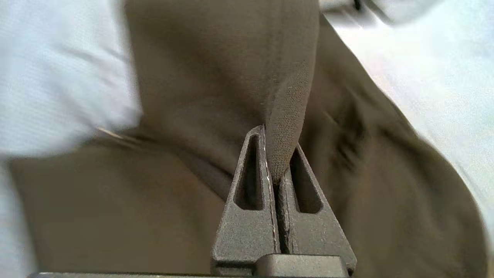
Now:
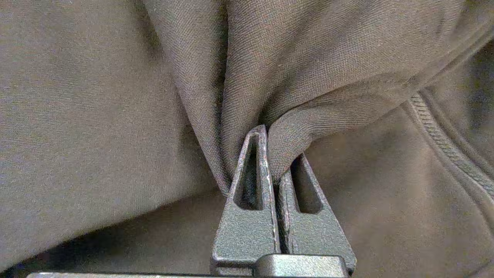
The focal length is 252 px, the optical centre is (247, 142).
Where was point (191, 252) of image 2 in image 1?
out of view
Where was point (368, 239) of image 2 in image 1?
out of view
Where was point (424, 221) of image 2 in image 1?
out of view
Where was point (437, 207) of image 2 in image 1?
out of view
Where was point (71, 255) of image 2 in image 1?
out of view
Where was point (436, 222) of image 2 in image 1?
out of view
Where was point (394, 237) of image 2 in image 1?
out of view
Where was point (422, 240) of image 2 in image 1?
out of view
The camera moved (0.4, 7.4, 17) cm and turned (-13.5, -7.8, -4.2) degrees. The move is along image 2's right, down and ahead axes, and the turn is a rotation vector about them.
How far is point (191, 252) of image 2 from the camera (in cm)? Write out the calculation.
Match in image 1: out of view, so can't triangulate
Depth ~ 13.7 cm
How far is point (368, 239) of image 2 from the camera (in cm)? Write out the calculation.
Match in image 1: out of view, so can't triangulate
Depth ~ 15.2 cm
